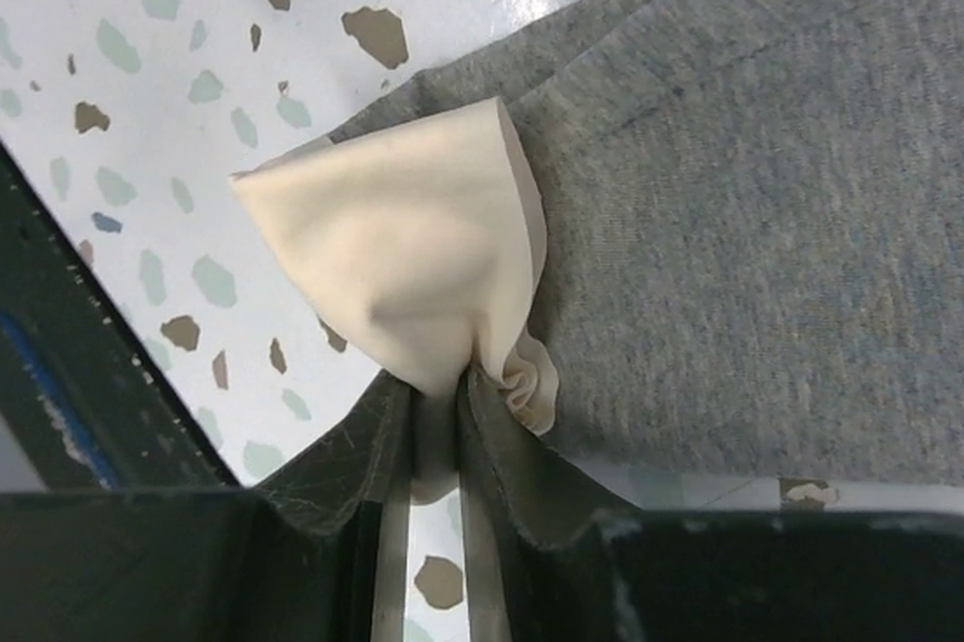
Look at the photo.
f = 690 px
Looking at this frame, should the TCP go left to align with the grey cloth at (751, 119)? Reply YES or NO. NO
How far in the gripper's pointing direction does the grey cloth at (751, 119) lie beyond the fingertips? Around 0.7 cm
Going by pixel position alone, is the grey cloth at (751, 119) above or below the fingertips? Above
